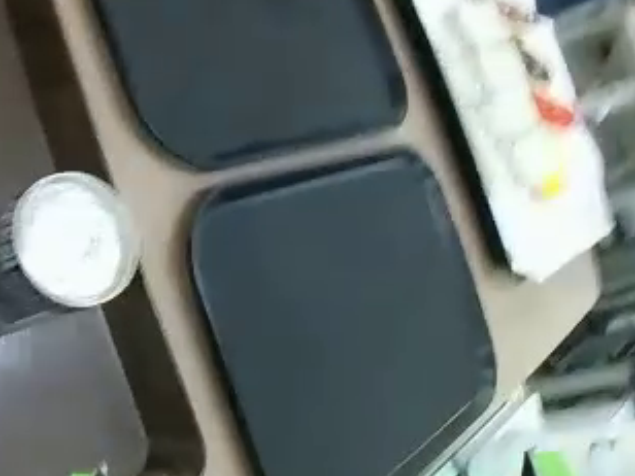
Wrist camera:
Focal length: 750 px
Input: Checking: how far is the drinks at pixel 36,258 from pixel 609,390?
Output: Around 263.0 centimetres.
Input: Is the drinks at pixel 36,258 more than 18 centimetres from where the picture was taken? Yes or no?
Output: yes
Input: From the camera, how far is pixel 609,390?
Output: Around 254.9 centimetres.
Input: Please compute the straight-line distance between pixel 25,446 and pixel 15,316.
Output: roughly 10.4 centimetres
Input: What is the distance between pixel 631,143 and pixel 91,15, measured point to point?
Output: About 244.1 centimetres.
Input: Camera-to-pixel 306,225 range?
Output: About 56.0 centimetres from the camera.
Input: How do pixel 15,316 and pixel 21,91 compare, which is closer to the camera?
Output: Going with pixel 15,316.
